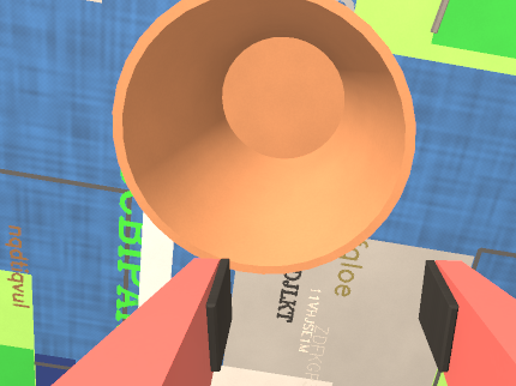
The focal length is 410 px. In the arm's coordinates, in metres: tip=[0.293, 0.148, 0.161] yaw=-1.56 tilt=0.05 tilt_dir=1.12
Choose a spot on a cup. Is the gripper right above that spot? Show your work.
Cup: at (264, 126)
Where the gripper would land: (323, 165)
Offset right in the image ≈ -0.028 m
Offset up in the image ≈ 0.013 m
Image right, in the arm's axes = (cos(yaw), sin(yaw)) = (cos(-1.56), sin(-1.56)) = (0.011, -1.000)
Image up, in the arm's axes = (-sin(yaw), cos(yaw)) = (1.000, 0.011)
Move = offset right × image right + offset up × image up = -0.028 × (0.011, -1.000) + 0.013 × (1.000, 0.011) = (0.013, 0.028) m
New position = tip + move = (0.293, 0.148) + (0.013, 0.028) = (0.306, 0.176) m
Length of the move = √(0.013² + 0.028²) = 0.031 m
Lined up (within 0.02 m)? 0.031 ≥ 0.02, so no
